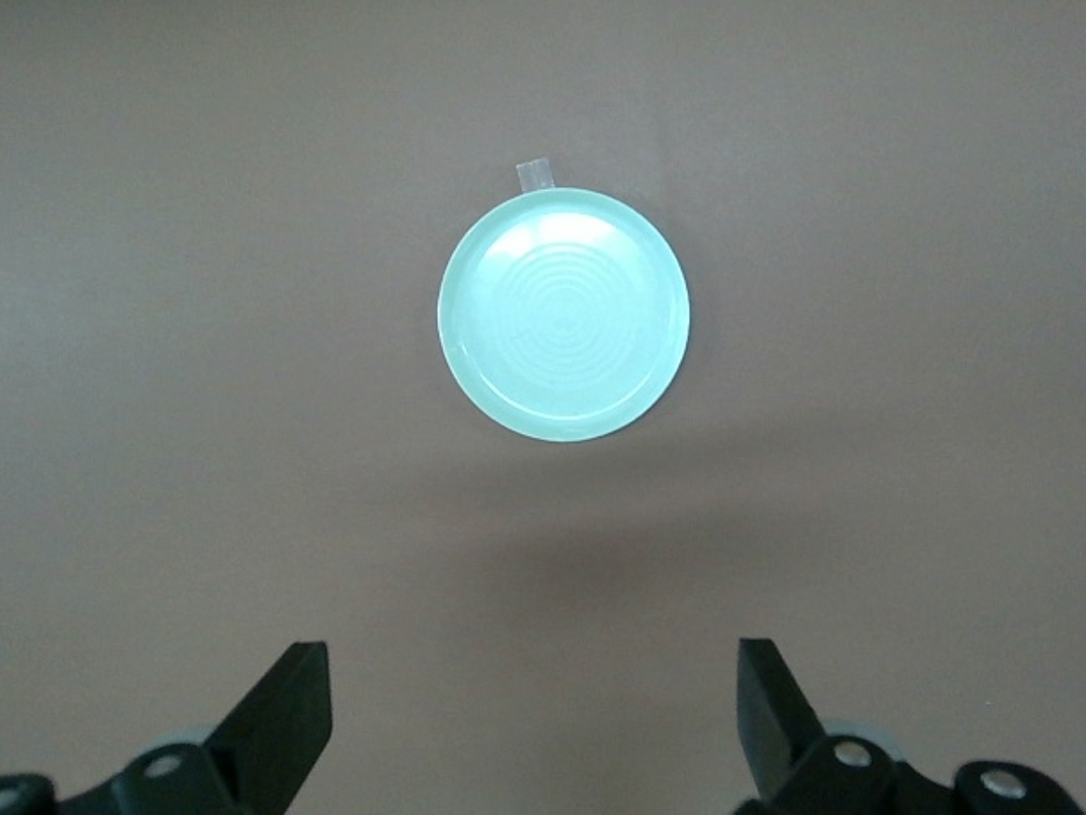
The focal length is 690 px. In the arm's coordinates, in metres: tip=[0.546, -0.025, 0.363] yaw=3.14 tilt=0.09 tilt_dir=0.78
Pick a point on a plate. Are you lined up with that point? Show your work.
Plate: pixel (561, 306)
Spot straight below the gripper: (596, 401)
Gap right in the picture: about -0.024 m
Gap up in the picture: about 0.072 m
Picture right, in the arm's axes = (cos(yaw), sin(yaw)) = (cos(3.14), sin(3.14)) = (-1.000, 0.002)
Picture up, in the arm's axes = (-sin(yaw), cos(yaw)) = (-0.002, -1.000)
Move = gap right * picture right + gap up * picture up = -0.024 * (-1.000, 0.002) + 0.072 * (-0.002, -1.000) = (0.024, -0.072) m
New position = tip + move = (0.546, -0.025) + (0.024, -0.072) = (0.570, -0.097) m
Distance to move = sqrt(0.024^2 + (-0.072)^2) = 0.076 m
Lined up (within 0.02 m)? 0.076 >= 0.02, so no
